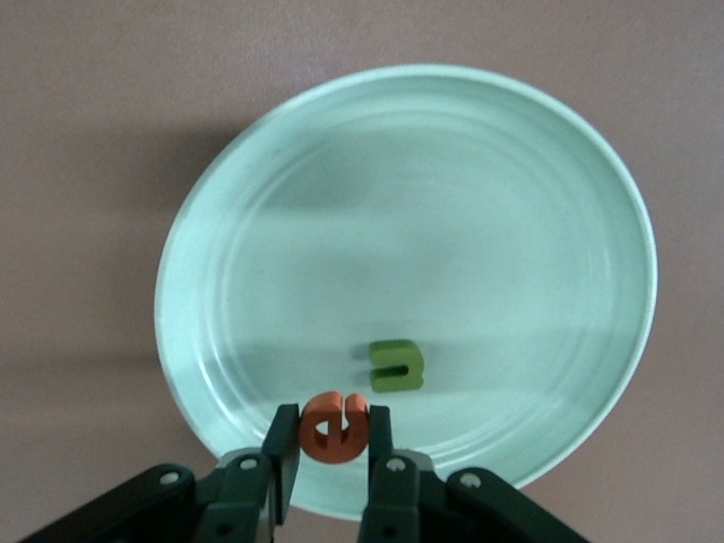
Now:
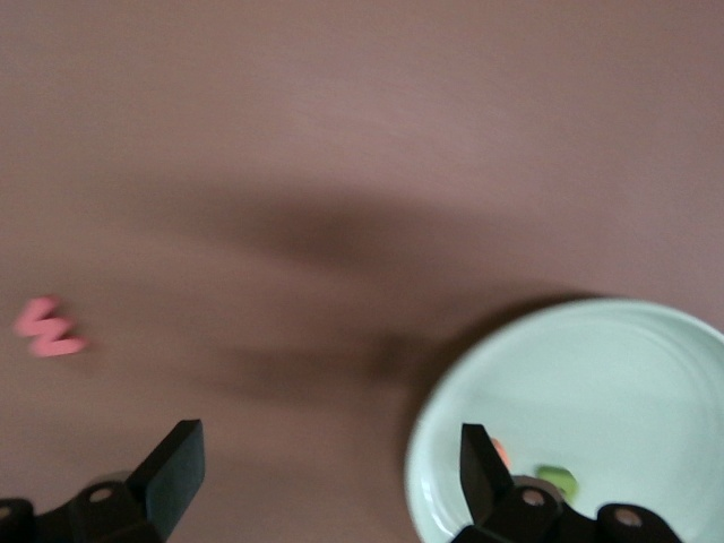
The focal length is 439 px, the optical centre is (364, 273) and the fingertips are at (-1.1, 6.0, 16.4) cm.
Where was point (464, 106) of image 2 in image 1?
out of view
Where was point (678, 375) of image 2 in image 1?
[514, 178]
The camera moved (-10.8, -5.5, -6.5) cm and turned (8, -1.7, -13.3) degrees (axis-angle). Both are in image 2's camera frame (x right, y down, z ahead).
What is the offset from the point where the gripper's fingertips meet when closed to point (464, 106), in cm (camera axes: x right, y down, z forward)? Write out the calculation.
Same point in image 1: out of view, so can't triangulate
Depth by eye ≈ 21.8 cm
Right of the camera = (x − centre x) × depth / focal length = (464 − 364) × 21.8 / 439 = 5.0 cm
Down from the camera = (y − centre y) × depth / focal length = (106 − 273) × 21.8 / 439 = -8.3 cm
Offset = (right, down, depth) − fingertips = (5.0, -8.3, 21.8) − (-1.1, 6.0, 16.4) = (6.1, -14.3, 5.4) cm
Between the fingers? no
